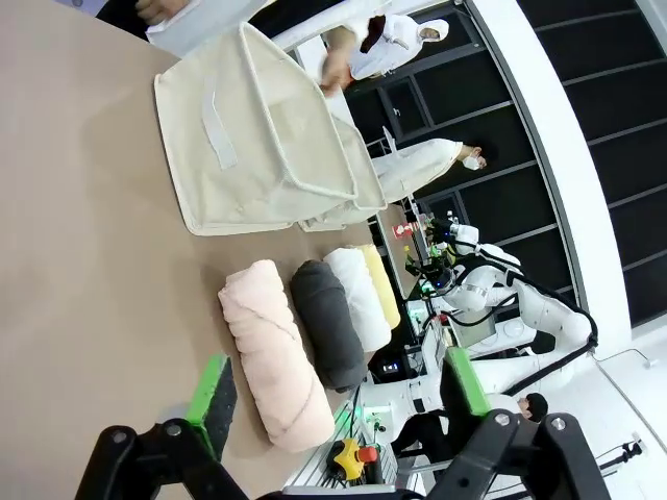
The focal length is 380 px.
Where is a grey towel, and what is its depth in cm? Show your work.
Location: (318, 292)
Endpoints: (307, 262), (349, 389)
Size in pixels = √((349 − 307)² + (389 − 262)²) = 134 px
Actual size ≈ 20.5 cm
Depth = focal length × actual size ÷ size in pixels = 380 × 20.5 ÷ 134 = 58.1 cm
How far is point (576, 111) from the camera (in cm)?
358.2
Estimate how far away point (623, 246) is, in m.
3.54
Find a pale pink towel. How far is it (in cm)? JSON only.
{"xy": [286, 385], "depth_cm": 38.0}
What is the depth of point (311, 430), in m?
0.38
